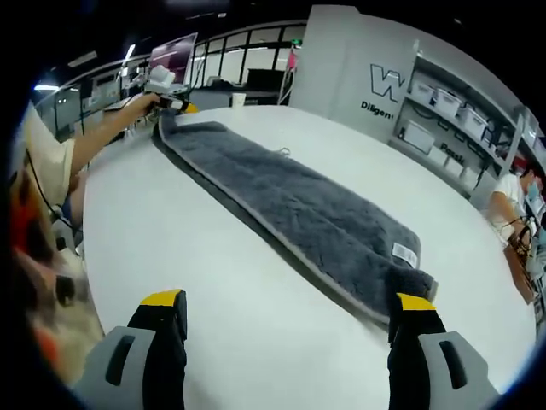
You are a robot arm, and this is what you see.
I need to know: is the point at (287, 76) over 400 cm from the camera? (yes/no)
no
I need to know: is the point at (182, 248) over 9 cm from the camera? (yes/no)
yes
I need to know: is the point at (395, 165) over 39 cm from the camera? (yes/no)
yes
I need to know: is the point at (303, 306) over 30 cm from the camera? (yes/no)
no
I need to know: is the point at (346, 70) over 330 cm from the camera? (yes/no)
no
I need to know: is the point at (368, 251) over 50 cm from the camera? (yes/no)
no
